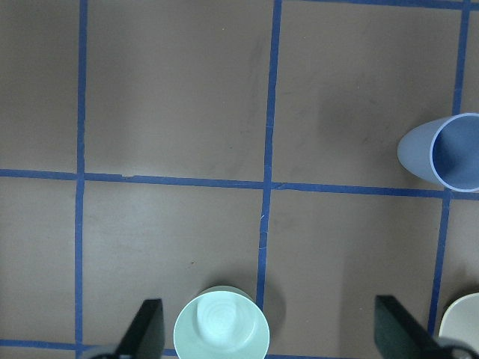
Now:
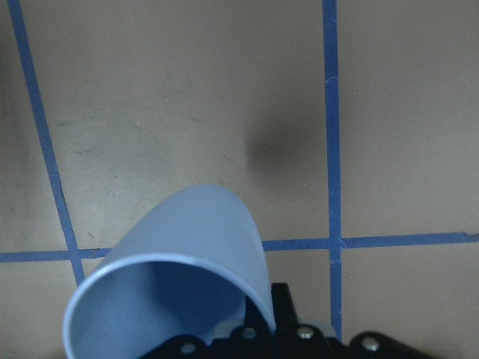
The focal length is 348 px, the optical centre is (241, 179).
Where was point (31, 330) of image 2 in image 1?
[214, 243]
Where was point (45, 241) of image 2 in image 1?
[248, 172]
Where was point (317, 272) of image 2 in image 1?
[433, 214]
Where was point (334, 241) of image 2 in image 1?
[446, 193]
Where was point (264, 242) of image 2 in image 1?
[401, 189]
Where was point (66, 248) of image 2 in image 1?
[262, 179]
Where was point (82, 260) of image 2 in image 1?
[272, 190]
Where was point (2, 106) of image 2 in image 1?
[248, 76]
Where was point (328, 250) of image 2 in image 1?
[441, 199]
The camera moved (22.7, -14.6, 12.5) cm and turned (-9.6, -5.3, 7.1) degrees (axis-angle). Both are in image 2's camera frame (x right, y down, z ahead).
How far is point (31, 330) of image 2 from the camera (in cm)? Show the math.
Match in image 1: (214, 243)
Lens distortion: small
Corrected for the turn = (214, 243) rotated by (9.6, 5.3, -7.1) degrees = (251, 185)
Parallax in x = 251 - 31 = 220 px
Pixels from centre = 251 - 241 = 10 px
Depth = (focal length · move right - pixels from centre · move ahead) / parallax = (348 · 22.7 - 10 · 12.5) / 220 = (7899.6 - 125) / 220 = 7774.6 / 220 = 35.3 cm
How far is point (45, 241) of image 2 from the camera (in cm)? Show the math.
Match in image 1: (248, 172)
Lens distortion: small
Corrected for the turn = (248, 172) rotated by (9.6, 5.3, -7.1) degrees = (276, 110)
Parallax in x = 276 - 45 = 231 px
Pixels from centre = 276 - 241 = 35 px
Depth = (focal length · move right - pixels from centre · move ahead) / parallax = (348 · 22.7 - 35 · 12.5) / 231 = (7899.6 - 437.5) / 231 = 7462.1 / 231 = 32.3 cm
